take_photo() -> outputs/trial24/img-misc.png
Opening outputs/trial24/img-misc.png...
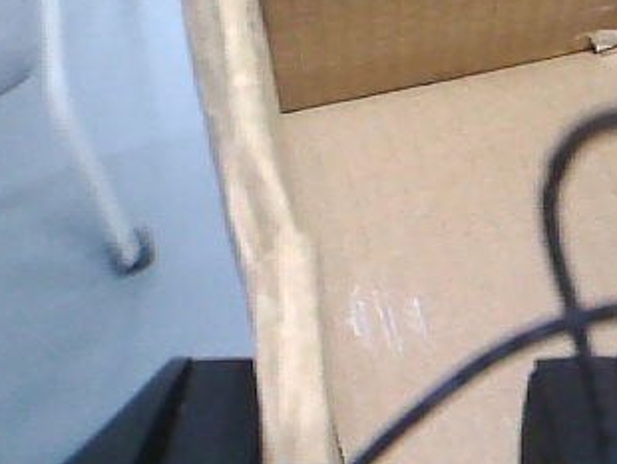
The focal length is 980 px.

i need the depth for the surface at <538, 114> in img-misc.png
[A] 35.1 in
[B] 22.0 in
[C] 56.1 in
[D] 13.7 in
D
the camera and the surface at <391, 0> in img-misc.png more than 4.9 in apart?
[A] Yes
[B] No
A
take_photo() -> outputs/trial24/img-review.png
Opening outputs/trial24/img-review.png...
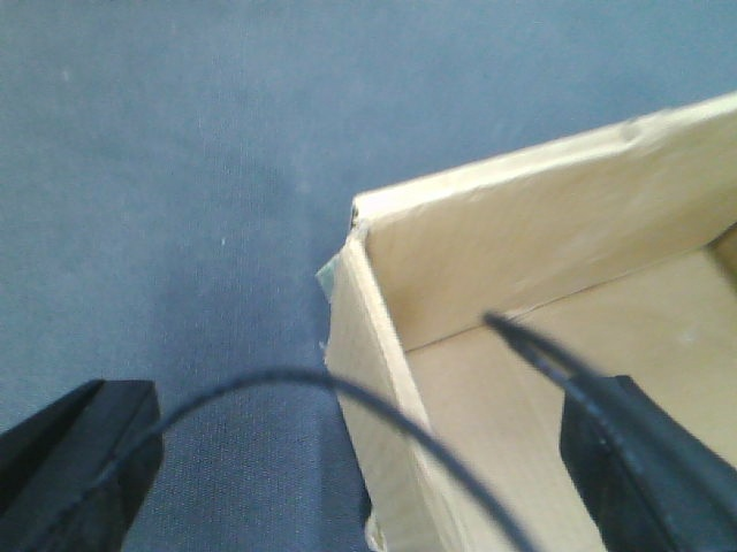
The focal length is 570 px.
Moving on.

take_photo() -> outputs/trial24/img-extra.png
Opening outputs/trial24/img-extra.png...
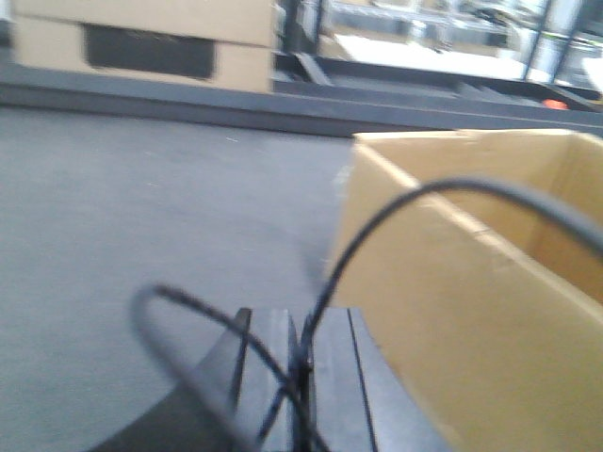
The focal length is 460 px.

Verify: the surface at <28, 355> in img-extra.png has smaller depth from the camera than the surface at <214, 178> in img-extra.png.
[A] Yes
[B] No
A
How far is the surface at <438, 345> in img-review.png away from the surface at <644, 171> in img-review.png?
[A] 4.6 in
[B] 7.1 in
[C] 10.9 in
B
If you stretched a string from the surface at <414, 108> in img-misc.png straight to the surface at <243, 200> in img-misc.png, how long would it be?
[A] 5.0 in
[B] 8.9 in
B
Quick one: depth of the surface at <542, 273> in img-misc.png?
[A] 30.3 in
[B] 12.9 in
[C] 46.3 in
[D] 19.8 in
B
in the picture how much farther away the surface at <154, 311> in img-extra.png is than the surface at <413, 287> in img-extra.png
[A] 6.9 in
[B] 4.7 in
B
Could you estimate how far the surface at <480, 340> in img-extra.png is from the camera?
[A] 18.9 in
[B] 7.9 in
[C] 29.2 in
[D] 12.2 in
D
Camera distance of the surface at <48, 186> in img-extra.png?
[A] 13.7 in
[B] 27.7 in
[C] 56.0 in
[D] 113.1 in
B
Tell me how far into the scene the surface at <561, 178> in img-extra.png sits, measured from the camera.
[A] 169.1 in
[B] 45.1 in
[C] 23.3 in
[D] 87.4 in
C
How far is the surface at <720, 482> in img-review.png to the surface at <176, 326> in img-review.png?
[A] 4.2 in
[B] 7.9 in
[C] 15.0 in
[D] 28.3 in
C
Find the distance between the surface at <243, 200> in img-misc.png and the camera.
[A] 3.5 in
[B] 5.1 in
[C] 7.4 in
B
